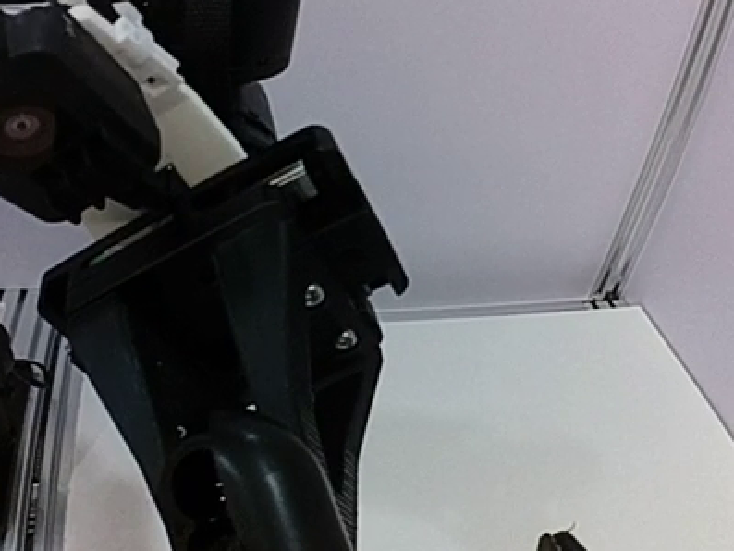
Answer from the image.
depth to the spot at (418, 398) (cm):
63.8
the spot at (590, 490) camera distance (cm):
56.5
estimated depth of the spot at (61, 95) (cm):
10.5
